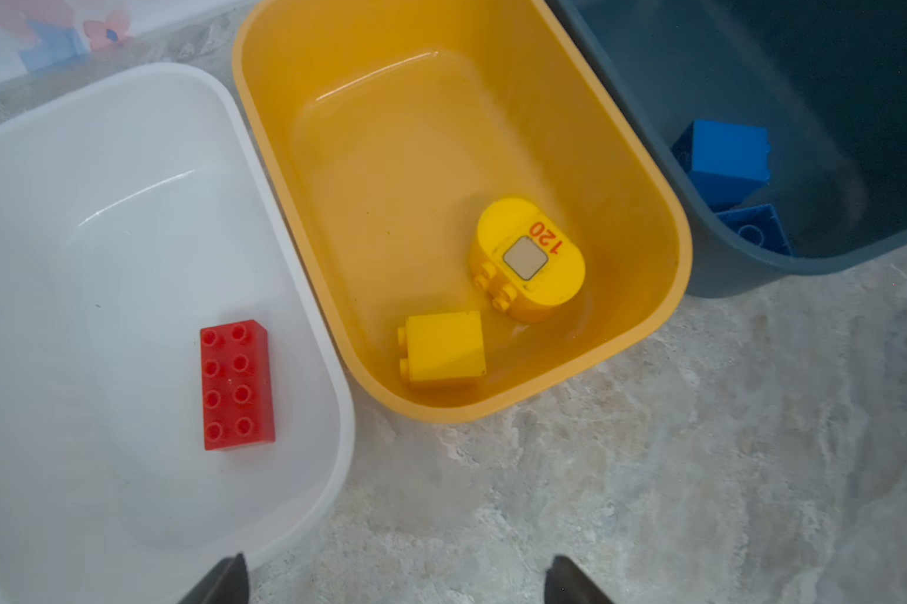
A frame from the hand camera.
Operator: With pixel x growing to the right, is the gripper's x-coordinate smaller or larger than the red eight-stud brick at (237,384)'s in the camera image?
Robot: larger
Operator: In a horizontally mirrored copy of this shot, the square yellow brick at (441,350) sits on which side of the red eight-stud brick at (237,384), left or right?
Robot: left
